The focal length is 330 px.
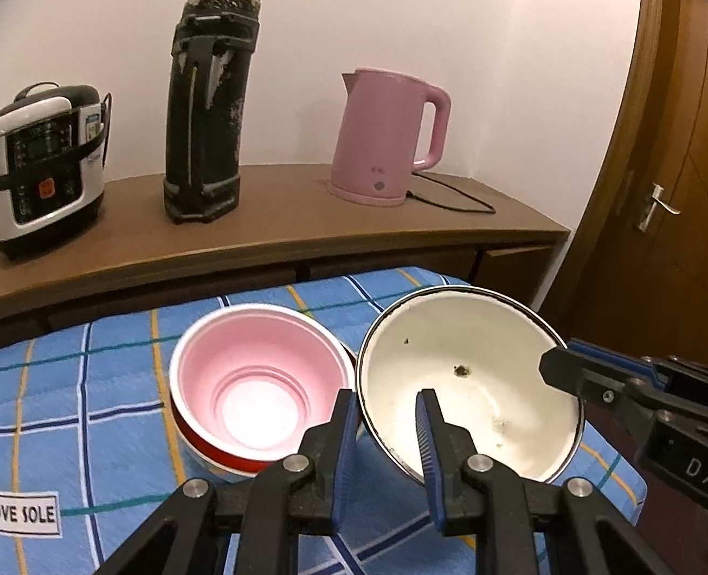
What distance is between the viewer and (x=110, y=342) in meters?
0.26

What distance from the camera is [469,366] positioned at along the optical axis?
7.04 inches

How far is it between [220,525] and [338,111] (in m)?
0.81

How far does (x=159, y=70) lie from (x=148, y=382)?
60.9cm

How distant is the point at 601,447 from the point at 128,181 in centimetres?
85.7

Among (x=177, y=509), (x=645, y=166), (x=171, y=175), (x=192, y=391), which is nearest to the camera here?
(x=177, y=509)

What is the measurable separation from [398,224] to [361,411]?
0.41 m

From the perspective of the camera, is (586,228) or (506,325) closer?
(506,325)

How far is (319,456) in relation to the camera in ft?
0.27

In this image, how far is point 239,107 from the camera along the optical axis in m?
0.38

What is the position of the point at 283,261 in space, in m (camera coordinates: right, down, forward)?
(-0.088, -0.033, 0.411)

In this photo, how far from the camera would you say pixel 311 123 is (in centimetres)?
70.9

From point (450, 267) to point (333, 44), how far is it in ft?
1.87

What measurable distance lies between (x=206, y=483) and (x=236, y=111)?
43.3 centimetres

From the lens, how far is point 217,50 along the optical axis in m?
0.29

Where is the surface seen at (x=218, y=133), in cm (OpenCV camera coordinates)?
(-17.3, -19.6, 36.4)

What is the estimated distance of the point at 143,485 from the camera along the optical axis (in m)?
0.17

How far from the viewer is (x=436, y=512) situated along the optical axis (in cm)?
6.4

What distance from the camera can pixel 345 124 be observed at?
52.1cm

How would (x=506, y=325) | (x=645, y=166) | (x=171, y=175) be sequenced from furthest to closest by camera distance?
1. (x=645, y=166)
2. (x=171, y=175)
3. (x=506, y=325)

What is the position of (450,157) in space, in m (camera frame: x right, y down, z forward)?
(0.287, -0.403, 0.939)

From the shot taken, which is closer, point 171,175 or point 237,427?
point 237,427

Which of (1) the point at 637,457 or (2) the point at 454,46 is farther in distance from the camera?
(2) the point at 454,46
